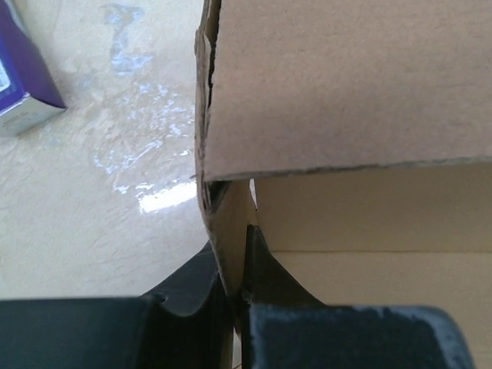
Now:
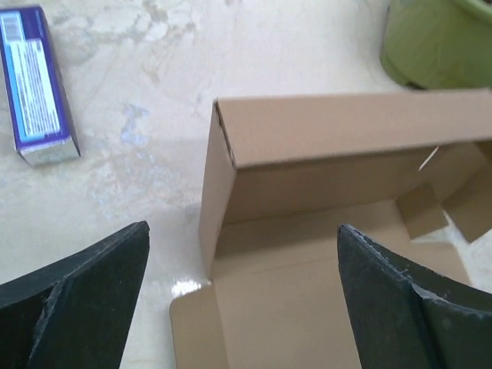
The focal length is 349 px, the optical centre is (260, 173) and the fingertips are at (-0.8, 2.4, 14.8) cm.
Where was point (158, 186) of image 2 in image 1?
[178, 132]
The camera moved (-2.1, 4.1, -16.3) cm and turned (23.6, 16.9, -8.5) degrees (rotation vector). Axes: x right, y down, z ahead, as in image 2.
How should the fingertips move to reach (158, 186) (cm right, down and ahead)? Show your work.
Match in image 1: (178, 132)
Lens distortion: small
Corrected for the turn = (178, 132) rotated by (-23.6, -16.9, 8.5) degrees = (48, 261)
Shift in x = 48 - 158 = -110 px
Pixels from centre = 48 - 260 = -212 px
Depth = (focal length · move right - pixels from centre · move ahead) / shift = (349 · (-2.1) - (-212) · (-16.3)) / (-110) = (-732.9 - 3455.6) / (-110) = -4188.5 / (-110) = 38.1 cm
Right of the camera = (x - centre x) · depth / focal length = (158 - 260) · 38.1 / 349 = -11.1 cm
Down from the camera = (y - centre y) · depth / focal length = (186 - 173) · 38.1 / 349 = 1.4 cm
From the fingertips = (right, down, depth) - fingertips = (-11.1, 1.4, 38.1) - (-0.8, 2.4, 14.8) = (-10.3, -1.0, 23.3) cm
Would closing now pinch that exact spot? no
